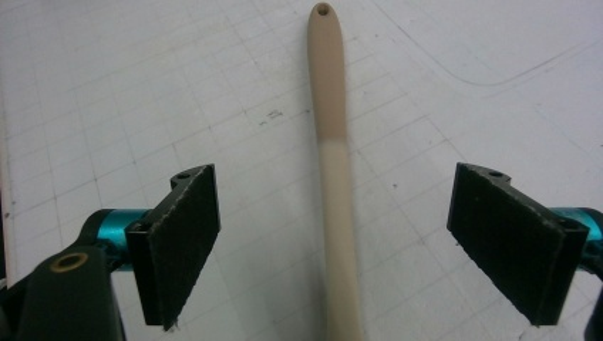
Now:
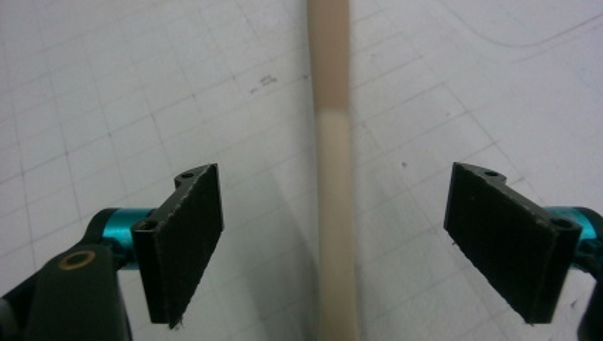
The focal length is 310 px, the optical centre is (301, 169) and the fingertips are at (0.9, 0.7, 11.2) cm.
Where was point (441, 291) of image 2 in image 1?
[431, 294]
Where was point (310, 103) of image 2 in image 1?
[313, 133]
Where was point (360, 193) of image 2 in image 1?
[358, 211]
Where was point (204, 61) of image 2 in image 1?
[218, 98]
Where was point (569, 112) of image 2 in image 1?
[530, 140]
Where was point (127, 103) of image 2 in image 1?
[150, 134]
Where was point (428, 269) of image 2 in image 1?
[419, 275]
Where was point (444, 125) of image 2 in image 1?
[427, 151]
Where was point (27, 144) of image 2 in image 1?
[59, 171]
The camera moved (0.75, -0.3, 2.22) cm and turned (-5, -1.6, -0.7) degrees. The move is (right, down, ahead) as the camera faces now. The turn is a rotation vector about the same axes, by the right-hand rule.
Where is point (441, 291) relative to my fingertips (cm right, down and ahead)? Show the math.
Match in image 1: (431, 294)
Lens distortion: small
With the camera's turn undone = (431, 294) rotated by (5, 1.6, 0.7) degrees = (436, 266)
Disparity in y = 266 - 291 = -25 px
Pixels from centre = 266 - 169 = 97 px
Depth = (focal length * move down - pixels from centre * move ahead) / disparity = (310 * (-0.3) - 97 * 2.22) / (-25) = (-93 - 215.34) / (-25) = -308.34 / (-25) = 12.3 cm
Right of the camera = (x - centre x) * depth / focal length = (441 - 301) * 12.3 / 310 = 5.6 cm
Down from the camera = (y - centre y) * depth / focal length = (291 - 169) * 12.3 / 310 = 4.8 cm
From the fingertips = (right, down, depth) - fingertips = (5.6, 4.8, 12.3) - (0.9, 0.7, 11.2) = (4.7, 4.1, 1.1) cm
If I closed now, would that point be between the fingertips? no
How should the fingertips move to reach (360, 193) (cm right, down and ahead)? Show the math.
Match in image 1: (358, 211)
Lens distortion: small
With the camera's turn undone = (358, 211) rotated by (5, 1.6, 0.7) degrees = (366, 185)
Disparity in y = 185 - 193 = -8 px, too small to triangulate
Depth by eye: about 14.0 cm
Right of the camera = (x - centre x) * depth / focal length = (360 - 301) * 14.0 / 310 = 2.7 cm
Down from the camera = (y - centre y) * depth / focal length = (193 - 169) * 14.0 / 310 = 1.1 cm
From the fingertips = (right, down, depth) - fingertips = (2.7, 1.1, 14.0) - (0.9, 0.7, 11.2) = (1.8, 0.4, 2.8) cm
If I closed now, would that point be between the fingertips? no
